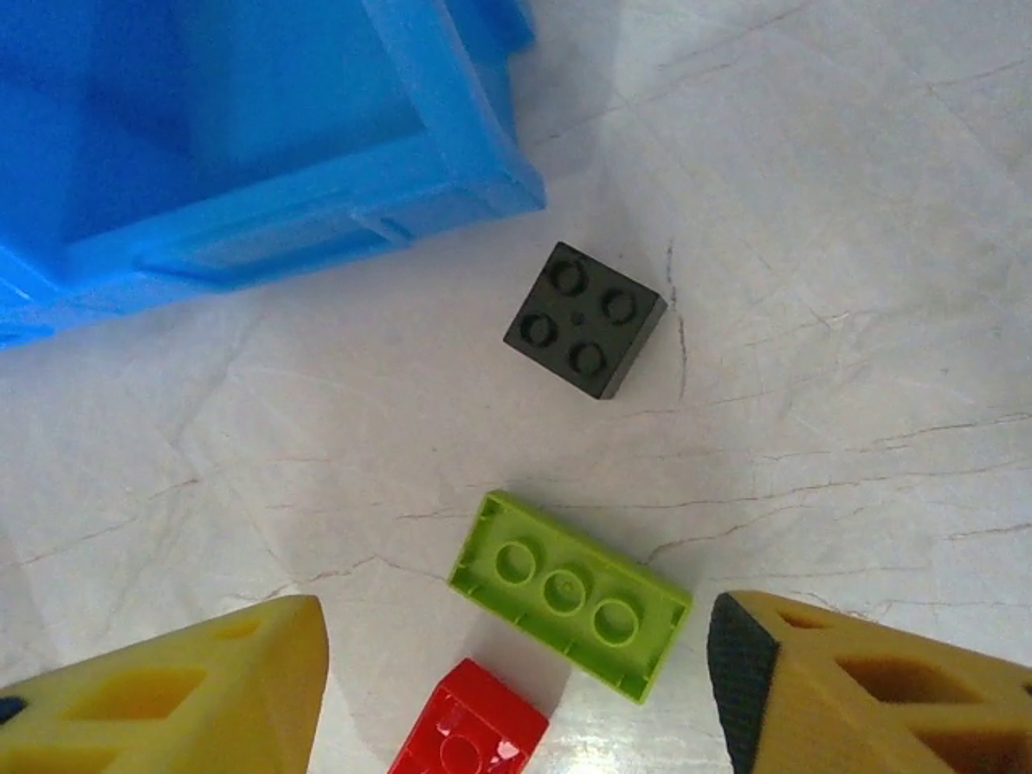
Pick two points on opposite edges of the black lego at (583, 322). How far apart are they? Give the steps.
True size ≈ 3.2 cm
Edge pixels: (555, 373), (614, 269)
Size in the image = √((614 − 555)² + (373 − 269)²) = 120 px
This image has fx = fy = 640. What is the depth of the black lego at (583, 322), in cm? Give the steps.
Distance = focal length × true size ÷ size in the image = 640 × 3.2 ÷ 120 = 17.1 cm
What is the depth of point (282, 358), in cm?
22.6
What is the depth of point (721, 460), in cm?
17.5
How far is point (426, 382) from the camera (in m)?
0.21
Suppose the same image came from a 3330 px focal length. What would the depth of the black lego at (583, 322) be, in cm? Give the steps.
Distance = focal length × true size ÷ size in the image = 3330 × 3.2 ÷ 120 = 88.8 cm
